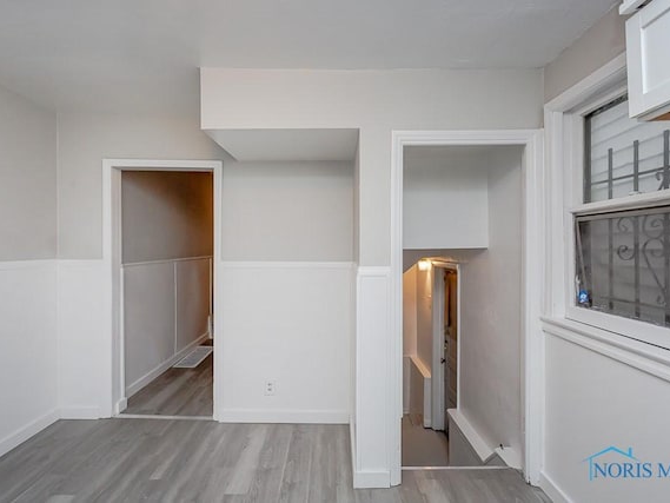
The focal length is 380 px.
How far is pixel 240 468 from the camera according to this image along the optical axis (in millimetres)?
2405

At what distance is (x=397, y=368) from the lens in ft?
7.33

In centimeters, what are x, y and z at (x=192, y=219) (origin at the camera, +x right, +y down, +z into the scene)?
(-194, -43, 522)

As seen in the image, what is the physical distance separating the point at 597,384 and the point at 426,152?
173 cm

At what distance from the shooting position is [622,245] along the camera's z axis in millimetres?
1720

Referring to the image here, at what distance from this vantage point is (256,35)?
1838mm

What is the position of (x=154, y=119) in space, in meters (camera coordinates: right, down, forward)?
(-1.44, -1.05, 3.06)

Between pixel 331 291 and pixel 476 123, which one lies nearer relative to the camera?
pixel 476 123

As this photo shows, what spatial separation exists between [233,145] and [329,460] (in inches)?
85.1

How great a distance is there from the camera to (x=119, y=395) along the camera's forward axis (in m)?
3.22

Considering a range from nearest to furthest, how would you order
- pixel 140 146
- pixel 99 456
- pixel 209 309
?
pixel 99 456, pixel 140 146, pixel 209 309

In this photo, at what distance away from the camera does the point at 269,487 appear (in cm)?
221

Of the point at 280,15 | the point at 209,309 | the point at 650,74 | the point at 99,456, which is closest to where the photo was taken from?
the point at 650,74

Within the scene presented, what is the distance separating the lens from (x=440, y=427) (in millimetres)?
4720

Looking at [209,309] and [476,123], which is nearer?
[476,123]

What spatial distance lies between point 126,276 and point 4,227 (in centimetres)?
112

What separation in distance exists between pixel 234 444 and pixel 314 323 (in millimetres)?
1028

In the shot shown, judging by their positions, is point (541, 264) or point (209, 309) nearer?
point (541, 264)

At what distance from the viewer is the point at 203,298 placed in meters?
5.79

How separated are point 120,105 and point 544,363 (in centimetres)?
332

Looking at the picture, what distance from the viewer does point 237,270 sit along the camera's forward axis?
10.2 feet

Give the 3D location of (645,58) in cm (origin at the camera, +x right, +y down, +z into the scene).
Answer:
(84, -52, 103)

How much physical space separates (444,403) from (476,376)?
178 cm
